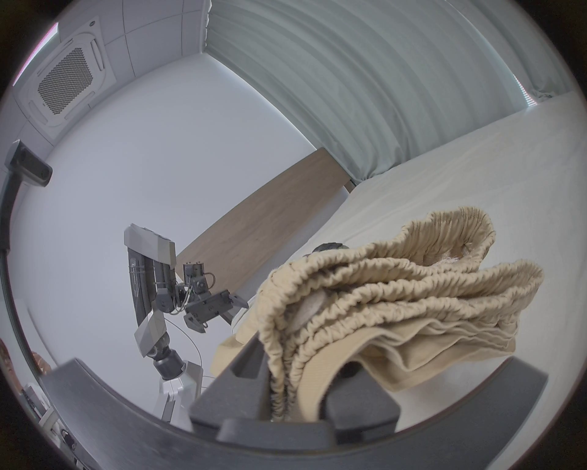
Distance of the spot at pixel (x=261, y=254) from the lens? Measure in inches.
about 38.7in
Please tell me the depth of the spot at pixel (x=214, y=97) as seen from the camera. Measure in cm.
about 108.1cm
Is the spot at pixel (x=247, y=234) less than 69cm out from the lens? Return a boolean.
false
